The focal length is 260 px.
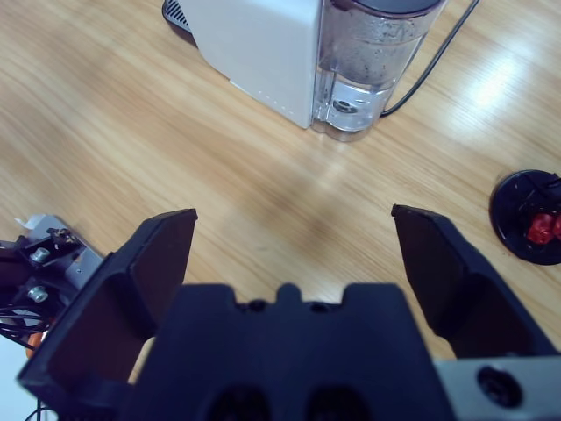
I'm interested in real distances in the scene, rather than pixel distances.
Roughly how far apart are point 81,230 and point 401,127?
0.408m

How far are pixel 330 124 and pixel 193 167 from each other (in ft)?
0.566

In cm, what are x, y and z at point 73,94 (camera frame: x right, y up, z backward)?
(-29.3, 17.6, -34.8)

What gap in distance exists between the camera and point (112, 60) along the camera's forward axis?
0.357 meters

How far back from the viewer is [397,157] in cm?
31.4

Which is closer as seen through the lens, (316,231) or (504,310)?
(504,310)

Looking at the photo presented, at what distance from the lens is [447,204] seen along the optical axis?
30.1cm

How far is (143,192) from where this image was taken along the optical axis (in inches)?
12.45

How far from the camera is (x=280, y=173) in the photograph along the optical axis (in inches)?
12.42

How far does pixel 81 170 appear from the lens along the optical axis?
0.325 meters

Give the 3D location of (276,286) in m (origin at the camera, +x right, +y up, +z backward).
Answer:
(-0.013, -0.071, -0.291)

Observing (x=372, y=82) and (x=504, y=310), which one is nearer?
(x=504, y=310)

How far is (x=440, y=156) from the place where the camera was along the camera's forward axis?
313 millimetres

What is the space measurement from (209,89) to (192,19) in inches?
3.09

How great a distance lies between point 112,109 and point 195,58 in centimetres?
13.0

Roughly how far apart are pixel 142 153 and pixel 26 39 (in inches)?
11.74

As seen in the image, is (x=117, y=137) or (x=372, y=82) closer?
(x=372, y=82)

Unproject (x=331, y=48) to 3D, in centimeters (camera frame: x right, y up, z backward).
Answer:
(3.5, 13.8, -20.5)

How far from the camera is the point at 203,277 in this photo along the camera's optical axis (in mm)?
294

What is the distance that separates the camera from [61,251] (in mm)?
282

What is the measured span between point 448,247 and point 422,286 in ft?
0.068

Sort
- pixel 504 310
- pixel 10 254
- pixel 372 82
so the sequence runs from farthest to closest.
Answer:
pixel 10 254 → pixel 372 82 → pixel 504 310

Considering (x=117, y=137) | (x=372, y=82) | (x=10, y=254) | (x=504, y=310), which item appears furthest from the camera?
(x=117, y=137)
